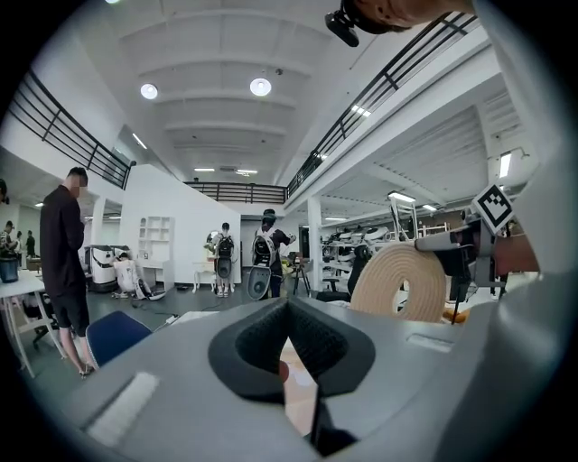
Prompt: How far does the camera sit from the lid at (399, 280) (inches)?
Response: 8.1 inches.

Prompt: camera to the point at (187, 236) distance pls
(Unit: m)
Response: 3.145 metres.

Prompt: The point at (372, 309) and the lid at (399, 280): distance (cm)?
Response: 7.7 centimetres.

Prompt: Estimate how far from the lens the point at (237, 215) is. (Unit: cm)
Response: 371.8 centimetres.

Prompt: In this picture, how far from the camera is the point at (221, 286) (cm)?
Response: 285.3 centimetres.

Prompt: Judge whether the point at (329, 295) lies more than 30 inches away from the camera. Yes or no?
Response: Yes.

